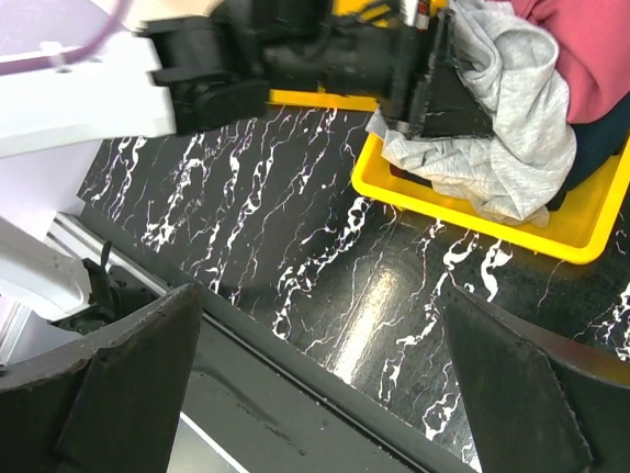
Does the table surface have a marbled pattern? Yes, the table surface is dark with white, marble-like veins.
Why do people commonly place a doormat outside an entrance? A doormat allows people to wipe dirt and moisture from their shoes before going inside.
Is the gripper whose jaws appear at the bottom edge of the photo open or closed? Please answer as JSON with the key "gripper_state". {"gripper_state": "open"}
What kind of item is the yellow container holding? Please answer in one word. Fabric
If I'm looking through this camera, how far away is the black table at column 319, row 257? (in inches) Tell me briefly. 21.2 inches or so.
